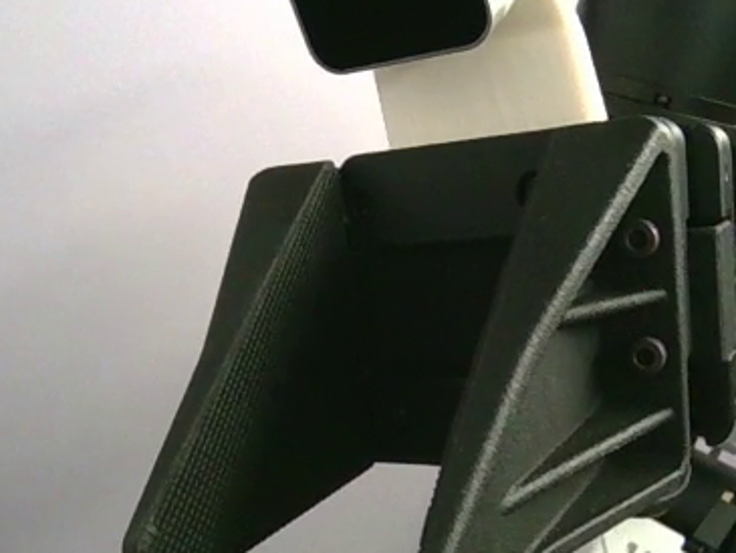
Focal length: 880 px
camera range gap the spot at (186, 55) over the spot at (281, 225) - 50.1cm
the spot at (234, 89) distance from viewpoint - 67.5cm
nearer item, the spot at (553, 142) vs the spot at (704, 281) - the spot at (553, 142)
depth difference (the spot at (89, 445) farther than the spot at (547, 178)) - 57.0cm
